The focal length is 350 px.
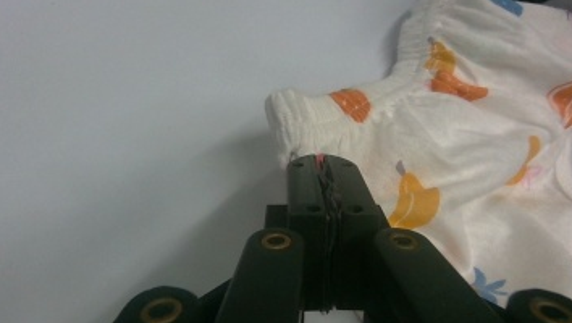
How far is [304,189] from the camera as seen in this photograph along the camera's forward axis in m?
0.090

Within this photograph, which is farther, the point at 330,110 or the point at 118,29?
the point at 118,29

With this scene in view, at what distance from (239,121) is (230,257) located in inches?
2.22

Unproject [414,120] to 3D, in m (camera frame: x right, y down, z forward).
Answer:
(0.050, -0.016, 0.137)

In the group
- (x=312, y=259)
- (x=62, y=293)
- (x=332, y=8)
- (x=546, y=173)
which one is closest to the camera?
(x=312, y=259)

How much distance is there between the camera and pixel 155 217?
12.4 cm

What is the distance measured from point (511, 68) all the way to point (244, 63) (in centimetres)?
12.3

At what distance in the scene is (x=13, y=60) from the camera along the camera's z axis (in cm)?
14.6

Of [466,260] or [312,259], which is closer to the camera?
[312,259]

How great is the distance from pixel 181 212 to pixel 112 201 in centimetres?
2.5

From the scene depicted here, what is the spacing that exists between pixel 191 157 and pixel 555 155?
0.535 ft

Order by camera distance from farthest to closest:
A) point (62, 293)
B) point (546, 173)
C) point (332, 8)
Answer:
point (332, 8) > point (546, 173) > point (62, 293)

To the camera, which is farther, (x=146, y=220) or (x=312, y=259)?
(x=146, y=220)

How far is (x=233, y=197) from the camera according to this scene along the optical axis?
13.2 cm

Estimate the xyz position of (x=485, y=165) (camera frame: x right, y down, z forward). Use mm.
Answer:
(77, 2, 135)

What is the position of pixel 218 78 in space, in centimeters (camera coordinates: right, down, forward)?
(-3.0, -3.7, 15.6)

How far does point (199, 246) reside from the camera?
121 mm

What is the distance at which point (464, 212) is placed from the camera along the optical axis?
5.07 inches

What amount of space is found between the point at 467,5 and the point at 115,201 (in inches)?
6.91

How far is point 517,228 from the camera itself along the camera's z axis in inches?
5.12

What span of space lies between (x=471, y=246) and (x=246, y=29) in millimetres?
136

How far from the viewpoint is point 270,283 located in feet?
0.199

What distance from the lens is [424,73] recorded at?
0.158 meters
